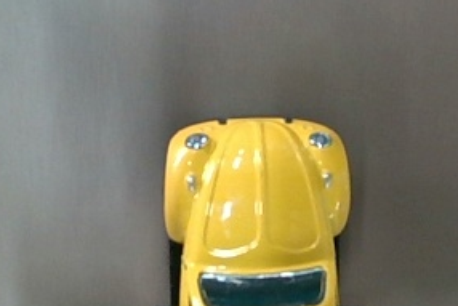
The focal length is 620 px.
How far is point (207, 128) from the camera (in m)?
0.156
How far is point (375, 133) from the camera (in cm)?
17.7
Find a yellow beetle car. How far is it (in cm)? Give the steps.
Position in the image: (255, 186)
Edge pixels: (180, 301), (337, 301)
Size in the image = 337 - 180 = 157 px
Physical size ~ 3.7 cm
Depth = focal length * physical size / size in the image = 620 * 3.7 / 157 = 14.6 cm
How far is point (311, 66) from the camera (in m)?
0.173
